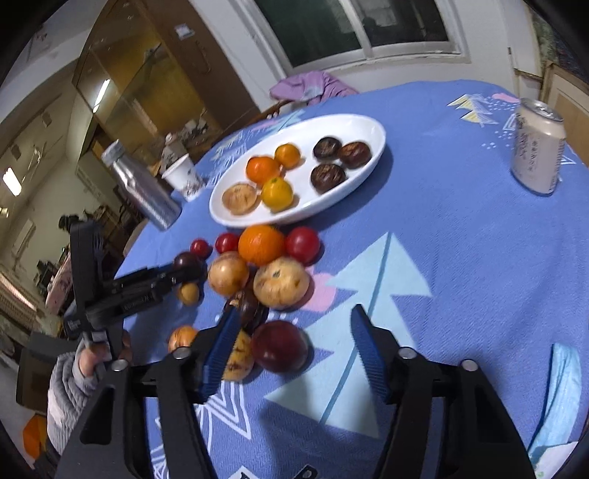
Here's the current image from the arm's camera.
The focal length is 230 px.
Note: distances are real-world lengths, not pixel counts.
Estimate the distance that separates the point at [122, 380] and the point at [320, 346]. No need to be exact. Tell me briefly.
Close to 5 in.
How far off is the point at [242, 342] from whoever took this picture? No need to be exact. Tell me briefly.
It's roughly 6 in from the lens.
Give an estimate of the distance between the point at [242, 342] and the point at [353, 165]. No need to be exact. Tell me briefly.
I get 9 in.
camera to the point at [320, 346] distance pls
No need to be exact. Tell me briefly.
Maybe 6 in.
